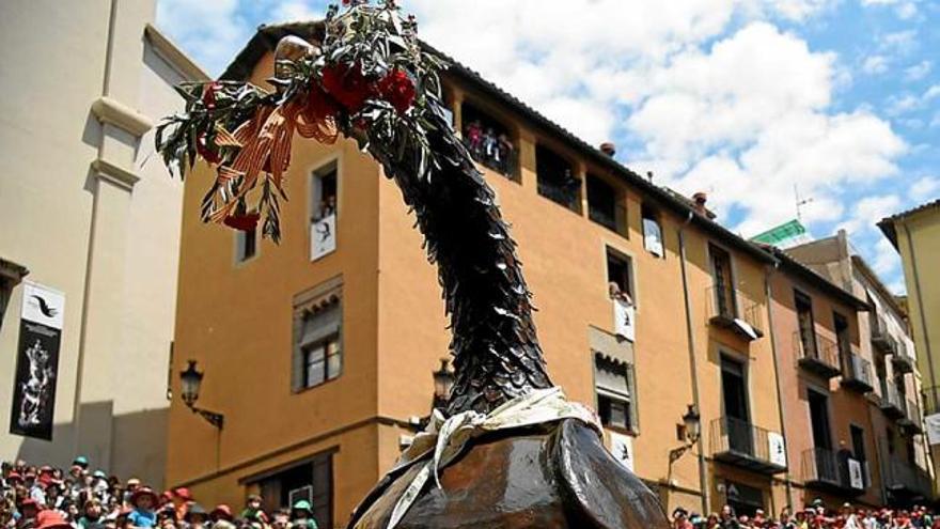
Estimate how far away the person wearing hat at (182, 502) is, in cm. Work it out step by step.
Edge pixels: (178, 487), (184, 519)
Real size ≈ 37.6 cm
Apparent size = √((184 - 178)² + (519 - 487)²) = 33 px
Focal length ≈ 1290 px
Distance from the camera = focal length · real size / apparent size = 1290 · 37.6 / 33 = 1469.8 cm
